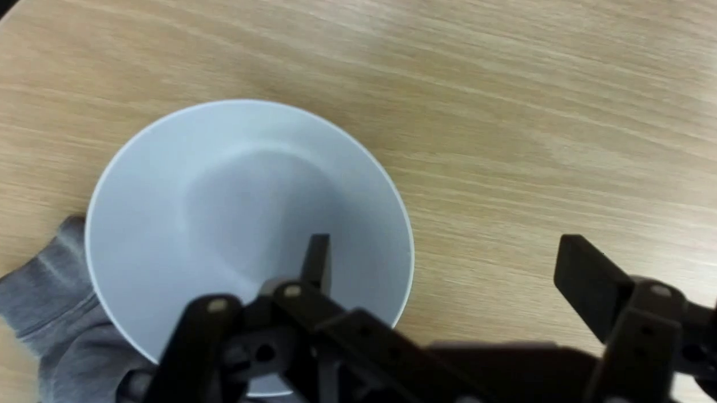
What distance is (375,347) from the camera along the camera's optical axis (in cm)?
8.5

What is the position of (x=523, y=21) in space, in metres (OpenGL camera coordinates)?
(0.098, 0.107, -0.249)

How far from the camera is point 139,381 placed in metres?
0.28

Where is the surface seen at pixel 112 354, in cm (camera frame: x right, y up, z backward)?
(-15.2, -9.5, -26.2)

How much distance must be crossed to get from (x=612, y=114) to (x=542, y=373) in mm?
237

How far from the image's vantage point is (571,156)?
27.5cm

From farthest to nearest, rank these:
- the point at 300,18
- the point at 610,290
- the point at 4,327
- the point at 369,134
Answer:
the point at 4,327 → the point at 369,134 → the point at 300,18 → the point at 610,290

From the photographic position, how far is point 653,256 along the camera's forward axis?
29.8 cm

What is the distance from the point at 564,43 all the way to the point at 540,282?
0.536ft

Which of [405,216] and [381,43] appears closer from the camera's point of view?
[405,216]

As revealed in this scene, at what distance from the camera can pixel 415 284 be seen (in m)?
0.30

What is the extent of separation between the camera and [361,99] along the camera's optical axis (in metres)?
0.26

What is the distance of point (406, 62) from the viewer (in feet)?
0.84

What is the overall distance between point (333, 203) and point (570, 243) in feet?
0.52

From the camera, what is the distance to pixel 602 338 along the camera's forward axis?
0.13 metres

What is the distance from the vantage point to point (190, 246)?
0.27 metres

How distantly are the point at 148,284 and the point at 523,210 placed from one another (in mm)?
243

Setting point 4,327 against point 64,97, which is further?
point 4,327

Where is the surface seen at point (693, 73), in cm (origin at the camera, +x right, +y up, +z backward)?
(20.8, 8.0, -25.9)

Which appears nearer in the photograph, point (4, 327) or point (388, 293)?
point (388, 293)

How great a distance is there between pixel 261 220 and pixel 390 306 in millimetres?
102

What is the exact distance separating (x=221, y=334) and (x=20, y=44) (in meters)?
0.26

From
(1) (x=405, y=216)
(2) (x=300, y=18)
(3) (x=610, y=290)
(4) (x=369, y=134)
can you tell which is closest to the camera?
(3) (x=610, y=290)
